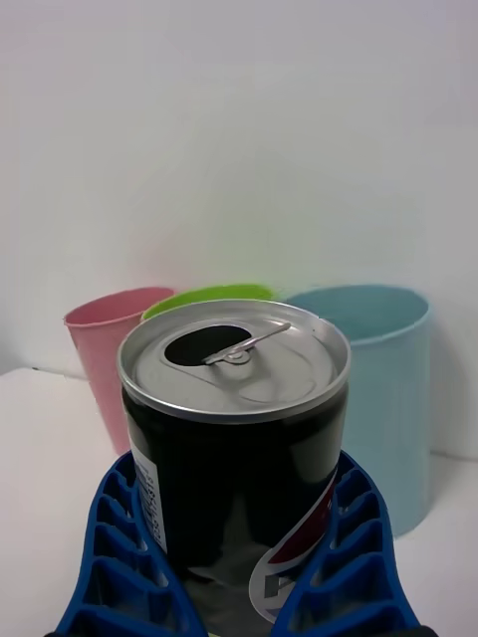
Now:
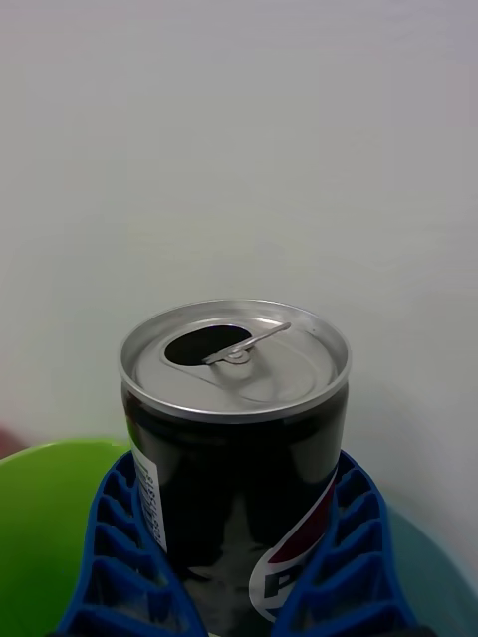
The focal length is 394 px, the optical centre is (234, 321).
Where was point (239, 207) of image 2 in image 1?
[330, 137]
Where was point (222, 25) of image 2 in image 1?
[327, 56]
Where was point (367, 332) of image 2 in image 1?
[389, 195]
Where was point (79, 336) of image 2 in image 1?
[237, 218]
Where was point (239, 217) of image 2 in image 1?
[329, 142]
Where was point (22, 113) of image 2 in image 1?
[228, 100]
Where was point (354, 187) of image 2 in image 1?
[382, 122]
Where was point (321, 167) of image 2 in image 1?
[368, 114]
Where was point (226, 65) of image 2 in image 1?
[328, 72]
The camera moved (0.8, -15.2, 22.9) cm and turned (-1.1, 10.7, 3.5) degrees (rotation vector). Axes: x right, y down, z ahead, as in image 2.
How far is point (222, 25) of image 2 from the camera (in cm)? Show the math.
In image 1: (327, 56)
Lens distortion: too large to triangulate
Estimated depth ≈ 16.1 cm
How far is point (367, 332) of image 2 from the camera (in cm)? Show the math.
In image 1: (389, 195)
Lens distortion: small
Corrected for the turn = (389, 195) rotated by (1.1, -10.7, -3.5) degrees = (302, 187)
Shift in y = 187 - 332 = -145 px
Pixels from centre = 187 - 321 = -134 px
Depth = (focal length * move down - pixels from centre * move ahead) / shift = (394 * (-15.2) - (-134) * 22.9) / (-145) = (-5988.8 - (-3068.6)) / (-145) = -2920.2 / (-145) = 20.1 cm
